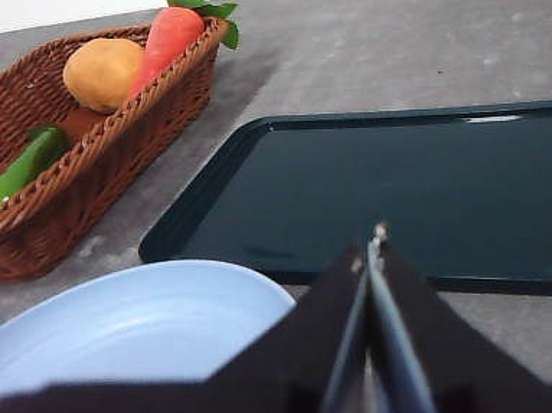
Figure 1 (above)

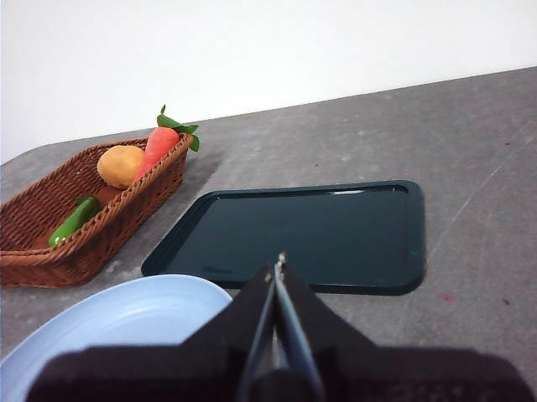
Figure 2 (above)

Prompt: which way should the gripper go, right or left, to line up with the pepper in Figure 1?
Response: left

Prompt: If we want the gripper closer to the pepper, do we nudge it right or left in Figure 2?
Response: left

